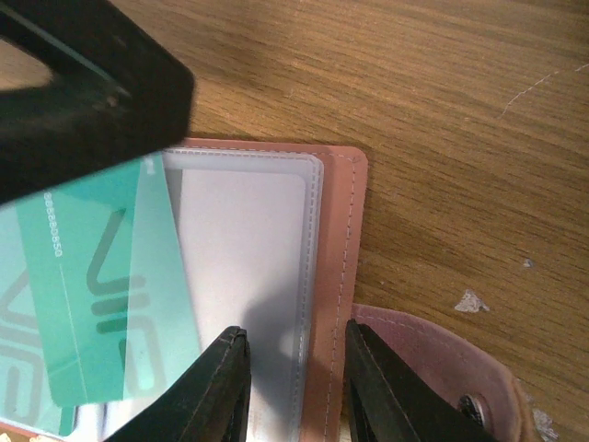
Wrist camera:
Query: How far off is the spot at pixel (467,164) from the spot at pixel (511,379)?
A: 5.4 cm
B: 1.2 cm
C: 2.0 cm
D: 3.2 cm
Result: A
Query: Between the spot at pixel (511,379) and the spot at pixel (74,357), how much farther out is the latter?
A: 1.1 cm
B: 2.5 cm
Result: B
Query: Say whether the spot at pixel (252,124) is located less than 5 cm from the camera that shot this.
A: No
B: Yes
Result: A
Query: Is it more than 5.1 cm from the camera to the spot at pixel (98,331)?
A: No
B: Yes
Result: B
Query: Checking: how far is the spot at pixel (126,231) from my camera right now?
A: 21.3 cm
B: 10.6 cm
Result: B
